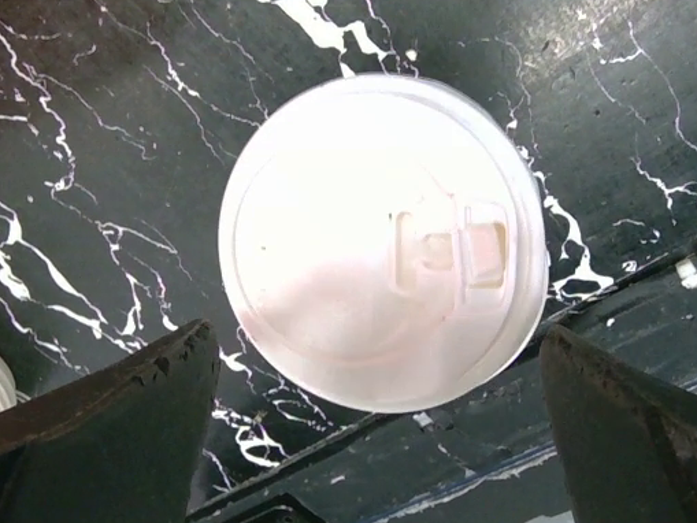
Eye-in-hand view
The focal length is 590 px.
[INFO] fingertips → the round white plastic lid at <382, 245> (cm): 2.2
